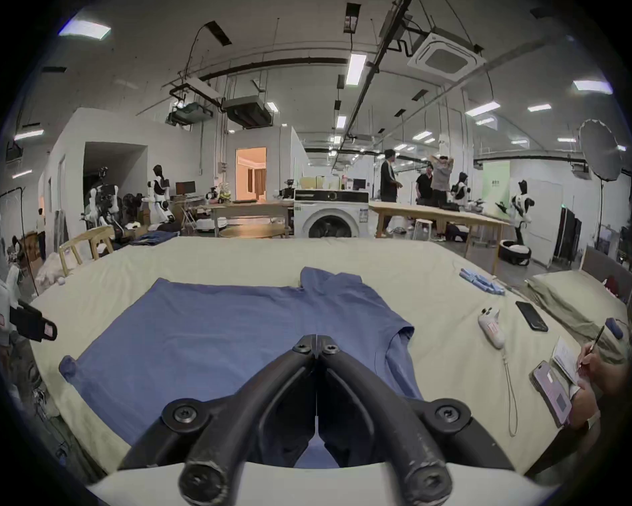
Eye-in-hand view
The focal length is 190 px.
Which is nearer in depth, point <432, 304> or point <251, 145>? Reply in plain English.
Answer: Comparing how far point <432, 304> and point <251, 145> are from the camera, the nearer is point <432, 304>.
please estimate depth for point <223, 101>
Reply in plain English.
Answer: Seen from the camera, point <223, 101> lies at a depth of 404.3 cm.
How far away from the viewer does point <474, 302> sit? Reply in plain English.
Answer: The z-distance from the camera to point <474, 302> is 41.5 cm.
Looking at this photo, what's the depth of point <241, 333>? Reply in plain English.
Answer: The image puts point <241, 333> at a depth of 32.7 cm.
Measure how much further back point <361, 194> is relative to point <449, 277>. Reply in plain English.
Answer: Seen from the camera, point <361, 194> lies further off than point <449, 277> by about 82.0 cm.
